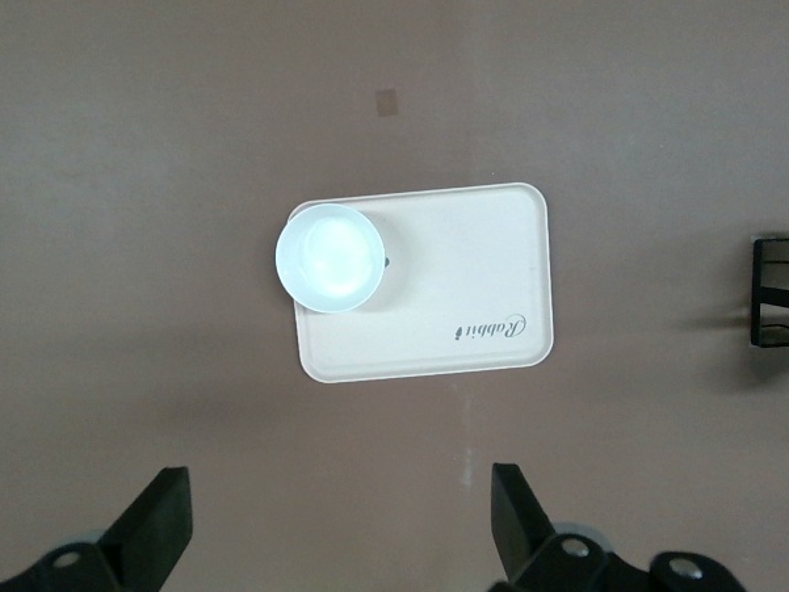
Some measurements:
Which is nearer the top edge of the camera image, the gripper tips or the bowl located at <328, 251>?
the bowl located at <328, 251>
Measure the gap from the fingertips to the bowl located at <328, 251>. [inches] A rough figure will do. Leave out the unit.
17
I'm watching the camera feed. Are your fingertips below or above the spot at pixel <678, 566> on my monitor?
above
